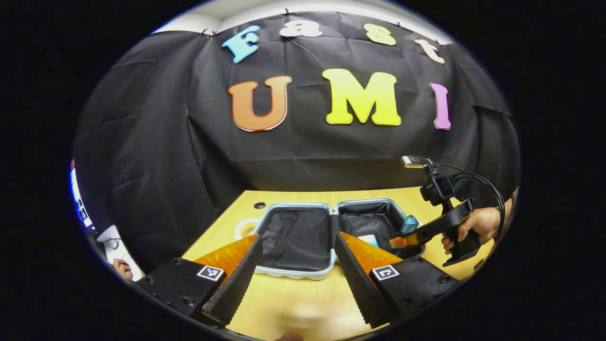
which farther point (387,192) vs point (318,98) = point (387,192)
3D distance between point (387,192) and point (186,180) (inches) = 38.9
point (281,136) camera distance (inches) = 24.2
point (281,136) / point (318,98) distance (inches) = 9.5
